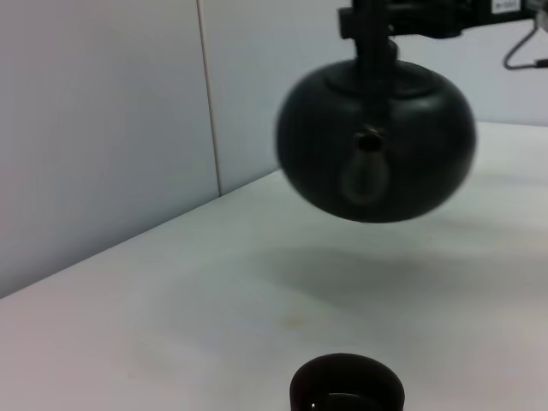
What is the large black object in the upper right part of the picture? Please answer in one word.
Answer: Teapot
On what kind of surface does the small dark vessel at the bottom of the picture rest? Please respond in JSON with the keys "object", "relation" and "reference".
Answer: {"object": "small dark vessel", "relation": "on", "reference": "white tabletop"}
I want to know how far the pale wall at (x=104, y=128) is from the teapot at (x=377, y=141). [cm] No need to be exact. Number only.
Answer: 26
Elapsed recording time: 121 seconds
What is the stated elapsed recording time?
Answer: 121 seconds
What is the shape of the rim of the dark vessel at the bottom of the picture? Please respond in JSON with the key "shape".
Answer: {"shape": "round"}
